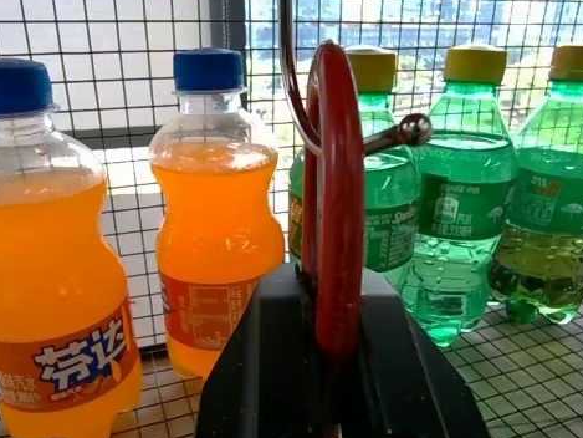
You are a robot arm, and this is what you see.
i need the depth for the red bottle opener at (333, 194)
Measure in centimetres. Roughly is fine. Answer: approximately 6 cm
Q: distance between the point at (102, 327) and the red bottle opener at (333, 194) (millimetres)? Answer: approximately 162 mm
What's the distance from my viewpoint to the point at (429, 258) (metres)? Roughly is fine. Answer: approximately 0.27 m
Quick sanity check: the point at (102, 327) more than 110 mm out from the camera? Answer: yes
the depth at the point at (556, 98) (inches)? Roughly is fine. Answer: approximately 11 in
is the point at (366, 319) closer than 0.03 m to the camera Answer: no
